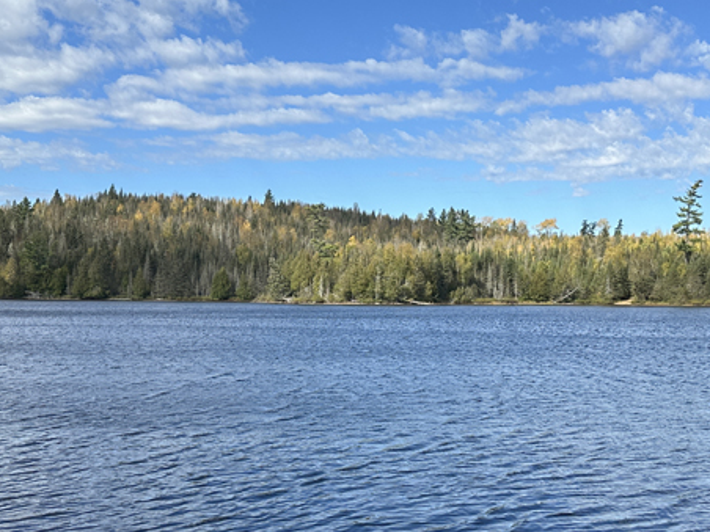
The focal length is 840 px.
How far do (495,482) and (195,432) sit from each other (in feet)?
46.8

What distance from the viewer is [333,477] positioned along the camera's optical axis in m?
26.6

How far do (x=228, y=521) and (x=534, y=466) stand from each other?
11.7m

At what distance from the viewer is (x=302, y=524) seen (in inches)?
837

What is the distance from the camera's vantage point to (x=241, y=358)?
233 ft

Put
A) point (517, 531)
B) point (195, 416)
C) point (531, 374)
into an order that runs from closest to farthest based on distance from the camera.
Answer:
point (517, 531), point (195, 416), point (531, 374)

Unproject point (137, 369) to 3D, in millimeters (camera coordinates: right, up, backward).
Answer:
(-15824, -7687, -61021)

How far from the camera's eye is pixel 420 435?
113ft

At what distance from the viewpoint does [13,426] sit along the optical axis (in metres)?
36.1

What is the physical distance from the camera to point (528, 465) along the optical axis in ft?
93.7

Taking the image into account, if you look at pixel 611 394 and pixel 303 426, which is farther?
pixel 611 394

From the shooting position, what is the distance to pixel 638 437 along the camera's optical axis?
33.9 m

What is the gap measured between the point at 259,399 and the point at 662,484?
24.7 meters

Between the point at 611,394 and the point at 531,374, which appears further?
the point at 531,374

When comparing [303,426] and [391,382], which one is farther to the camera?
[391,382]

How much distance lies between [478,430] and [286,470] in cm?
1086

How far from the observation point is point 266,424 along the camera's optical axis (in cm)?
3717

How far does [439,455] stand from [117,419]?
52.6ft

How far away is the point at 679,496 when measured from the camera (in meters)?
24.3

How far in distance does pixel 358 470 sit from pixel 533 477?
18.8 feet

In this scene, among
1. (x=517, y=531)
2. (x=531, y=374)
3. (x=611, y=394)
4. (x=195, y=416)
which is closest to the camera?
(x=517, y=531)

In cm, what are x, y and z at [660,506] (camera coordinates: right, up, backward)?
(861, -681, -2322)

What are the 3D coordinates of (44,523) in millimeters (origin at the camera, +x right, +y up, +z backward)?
(-7997, -6682, -21321)
